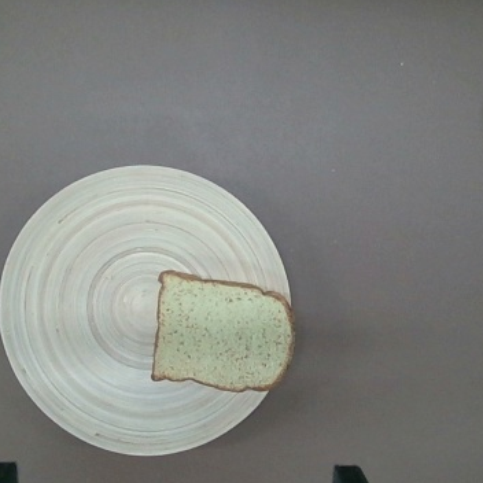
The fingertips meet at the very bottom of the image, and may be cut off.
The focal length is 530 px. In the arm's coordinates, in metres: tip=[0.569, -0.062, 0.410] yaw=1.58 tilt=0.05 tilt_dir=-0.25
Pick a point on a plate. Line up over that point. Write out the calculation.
Plate: at (87, 261)
Spot straight below the gripper: (206, 287)
Offset right in the image ≈ -0.125 m
Offset up in the image ≈ 0.025 m
Image right, in the arm's axes = (cos(yaw), sin(yaw)) = (cos(1.58), sin(1.58)) = (-0.009, 1.000)
Image up, in the arm's axes = (-sin(yaw), cos(yaw)) = (-1.000, -0.009)
Move = offset right × image right + offset up × image up = -0.125 × (-0.009, 1.000) + 0.025 × (-1.000, -0.009) = (-0.024, -0.125) m
Goal = tip + move = (0.569, -0.062) + (-0.024, -0.125) = (0.545, -0.187) m
Distance to move = √((-0.024)² + (-0.125)²) = 0.127 m
Lined up before moving (within 0.02 m)? 0.127 ≥ 0.02, so no
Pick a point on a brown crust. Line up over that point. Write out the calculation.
Brown crust: at (184, 276)
Spot straight below the gripper: (206, 287)
Offset right in the image ≈ -0.023 m
Offset up in the image ≈ 0.009 m
Image right, in the arm's axes = (cos(yaw), sin(yaw)) = (cos(1.58), sin(1.58)) = (-0.009, 1.000)
Image up, in the arm's axes = (-sin(yaw), cos(yaw)) = (-1.000, -0.009)
Move = offset right × image right + offset up × image up = -0.023 × (-0.009, 1.000) + 0.009 × (-1.000, -0.009) = (-0.009, -0.023) m
Goal = tip + move = (0.569, -0.062) + (-0.009, -0.023) = (0.560, -0.085) m
Distance to move = √((-0.009)² + (-0.023)²) = 0.025 m
Lined up before moving (within 0.02 m)? 0.025 ≥ 0.02, so no
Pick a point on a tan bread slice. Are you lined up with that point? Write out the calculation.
Tan bread slice: at (224, 336)
Spot straight below the gripper: (206, 287)
Offset right in the image ≈ 0.018 m
Offset up in the image ≈ -0.051 m
Image right, in the arm's axes = (cos(yaw), sin(yaw)) = (cos(1.58), sin(1.58)) = (-0.009, 1.000)
Image up, in the arm's axes = (-sin(yaw), cos(yaw)) = (-1.000, -0.009)
Move = offset right × image right + offset up × image up = 0.018 × (-0.009, 1.000) + (-0.051) × (-1.000, -0.009) = (0.051, 0.018) m
Goal = tip + move = (0.569, -0.062) + (0.051, 0.018) = (0.620, -0.044) m
Distance to move = √(0.051² + 0.018²) = 0.054 m
Lined up (within 0.02 m)? 0.054 ≥ 0.02, so no
